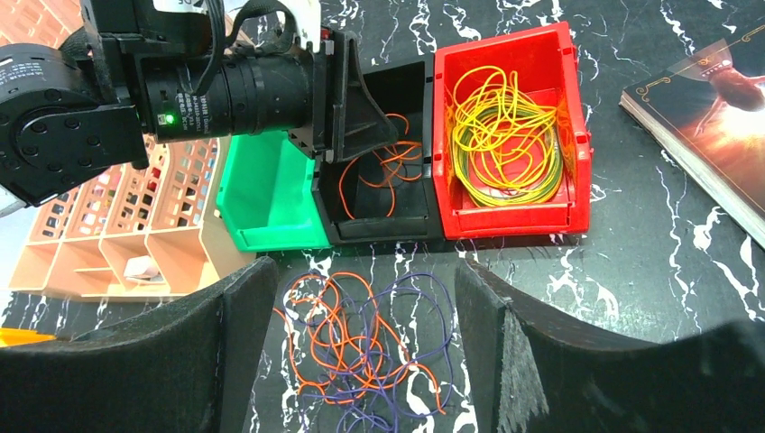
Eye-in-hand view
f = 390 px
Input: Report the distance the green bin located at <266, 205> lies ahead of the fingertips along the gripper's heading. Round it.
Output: ~25 cm
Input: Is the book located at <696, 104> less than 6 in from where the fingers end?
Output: No
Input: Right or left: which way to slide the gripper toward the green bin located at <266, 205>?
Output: Left
